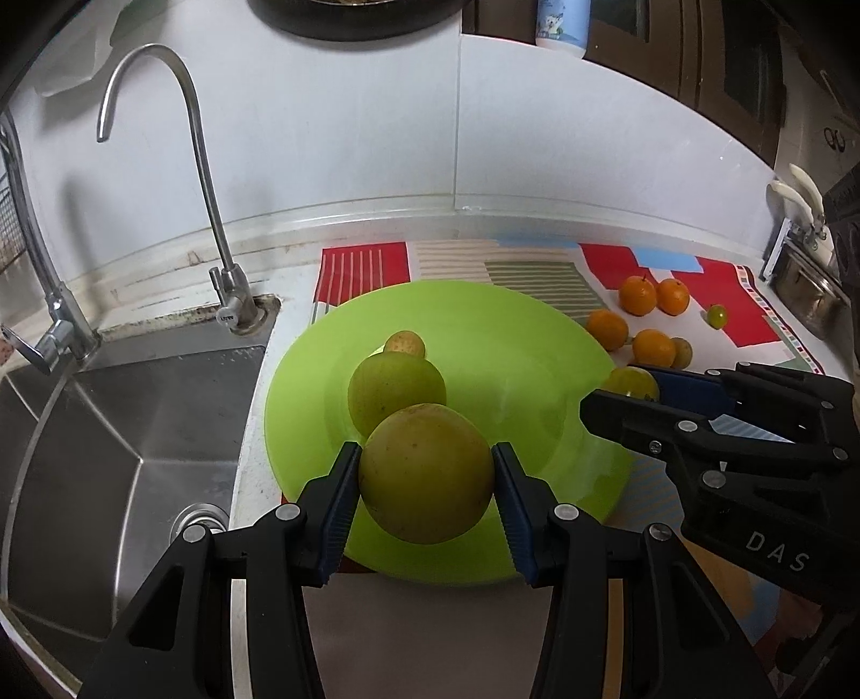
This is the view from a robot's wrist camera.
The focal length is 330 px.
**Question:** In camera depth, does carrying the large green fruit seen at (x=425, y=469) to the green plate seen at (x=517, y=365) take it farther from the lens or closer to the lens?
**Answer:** Farther.

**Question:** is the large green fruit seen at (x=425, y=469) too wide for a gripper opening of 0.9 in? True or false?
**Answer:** True.

